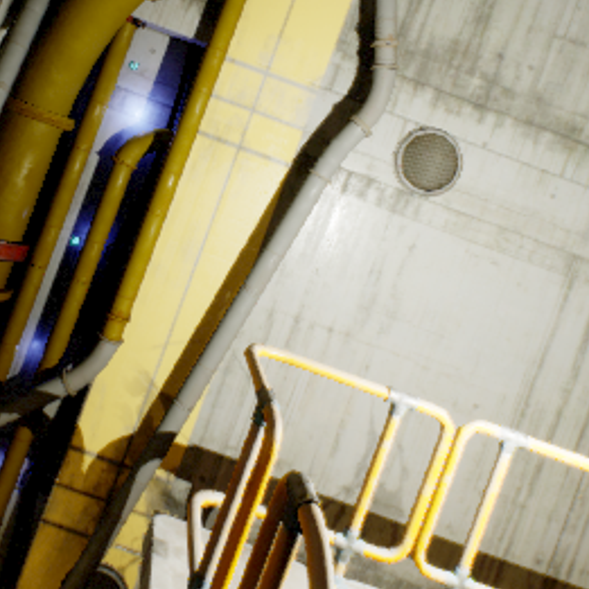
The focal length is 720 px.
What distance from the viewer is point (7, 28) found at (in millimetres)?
7156

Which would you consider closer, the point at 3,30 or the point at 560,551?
the point at 3,30

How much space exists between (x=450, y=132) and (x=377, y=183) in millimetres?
1075

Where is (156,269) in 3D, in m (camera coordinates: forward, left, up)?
(8.58, 1.67, 0.34)

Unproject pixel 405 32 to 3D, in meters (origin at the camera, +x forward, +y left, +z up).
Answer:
(8.48, -1.31, 3.18)

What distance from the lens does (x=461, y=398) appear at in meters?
9.50

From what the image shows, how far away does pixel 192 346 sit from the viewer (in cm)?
885

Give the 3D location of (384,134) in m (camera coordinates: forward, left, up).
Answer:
(8.69, -1.05, 1.98)

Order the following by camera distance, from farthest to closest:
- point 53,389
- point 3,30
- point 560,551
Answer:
point 560,551
point 53,389
point 3,30

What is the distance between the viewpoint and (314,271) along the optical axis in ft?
29.2

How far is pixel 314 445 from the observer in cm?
933

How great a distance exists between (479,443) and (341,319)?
226 centimetres

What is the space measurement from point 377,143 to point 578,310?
318 cm

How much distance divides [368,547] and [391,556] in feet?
0.51

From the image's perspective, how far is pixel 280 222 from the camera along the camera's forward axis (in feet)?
26.9

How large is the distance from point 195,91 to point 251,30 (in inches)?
43.2

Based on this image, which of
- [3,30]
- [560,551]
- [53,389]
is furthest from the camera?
[560,551]

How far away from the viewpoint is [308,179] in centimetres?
812

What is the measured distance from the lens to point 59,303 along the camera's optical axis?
351 inches

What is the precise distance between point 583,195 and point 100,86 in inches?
235

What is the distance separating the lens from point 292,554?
2.79 metres
